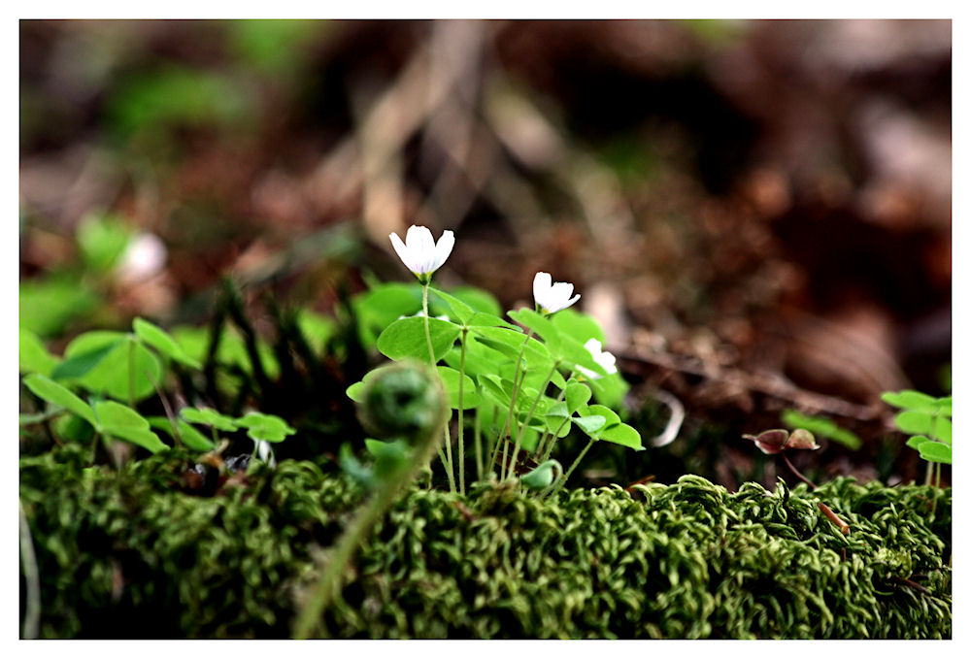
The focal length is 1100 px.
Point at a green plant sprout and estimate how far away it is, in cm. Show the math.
Pixel: (501, 366)
Edges: (376, 284), (641, 447)
Apparent span = √((641 − 376)² + (447 − 284)²) = 311 px
Actual span ≈ 6.3 cm
Distance = focal length × actual span / apparent span = 1100 × 6.3 / 311 = 22.3 cm
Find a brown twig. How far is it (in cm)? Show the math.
Pixel: (753, 382)
Edges: (617, 353), (879, 415)
Apparent span = √((879 − 617)² + (415 − 353)²) = 269 px
Actual span ≈ 7.8 cm
Distance = focal length × actual span / apparent span = 1100 × 7.8 / 269 = 31.9 cm
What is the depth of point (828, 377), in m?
0.421
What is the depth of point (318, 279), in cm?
45.5
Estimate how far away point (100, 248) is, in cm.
45.8
